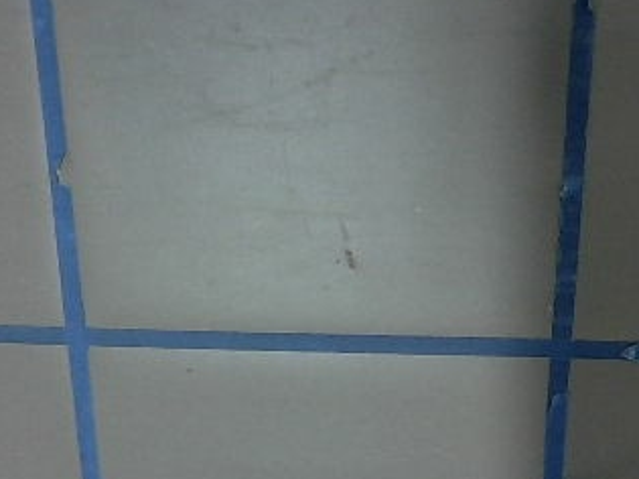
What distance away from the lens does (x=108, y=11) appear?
16.73 inches

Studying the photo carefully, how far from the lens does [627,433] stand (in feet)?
1.51

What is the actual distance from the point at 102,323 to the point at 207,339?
0.175 feet

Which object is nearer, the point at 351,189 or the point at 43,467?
the point at 351,189

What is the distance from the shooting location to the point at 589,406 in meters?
0.46

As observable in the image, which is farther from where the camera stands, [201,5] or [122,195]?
[122,195]

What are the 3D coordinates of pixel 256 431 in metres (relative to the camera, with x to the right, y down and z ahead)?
(-0.032, 0.098, 0.488)

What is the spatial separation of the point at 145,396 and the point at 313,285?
0.11 metres

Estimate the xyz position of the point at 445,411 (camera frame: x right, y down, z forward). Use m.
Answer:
(0.063, 0.086, 0.469)

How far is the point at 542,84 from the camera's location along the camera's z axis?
40.8 cm

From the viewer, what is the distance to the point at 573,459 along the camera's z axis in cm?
46.9

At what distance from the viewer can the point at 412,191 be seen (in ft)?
1.42

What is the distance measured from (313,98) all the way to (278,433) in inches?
6.89

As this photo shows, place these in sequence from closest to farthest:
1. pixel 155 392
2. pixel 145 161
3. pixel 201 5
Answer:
1. pixel 201 5
2. pixel 145 161
3. pixel 155 392

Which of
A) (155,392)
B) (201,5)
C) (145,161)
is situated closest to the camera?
(201,5)

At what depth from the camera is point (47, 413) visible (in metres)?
0.50

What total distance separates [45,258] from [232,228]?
95 millimetres

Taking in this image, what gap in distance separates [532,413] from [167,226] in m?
0.20

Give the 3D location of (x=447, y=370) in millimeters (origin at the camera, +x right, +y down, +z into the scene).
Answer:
(63, 64, 461)

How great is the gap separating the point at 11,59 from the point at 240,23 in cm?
10.8

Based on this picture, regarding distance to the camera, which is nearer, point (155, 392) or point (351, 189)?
point (351, 189)

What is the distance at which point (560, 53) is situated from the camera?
403 mm

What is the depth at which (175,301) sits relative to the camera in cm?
46.9
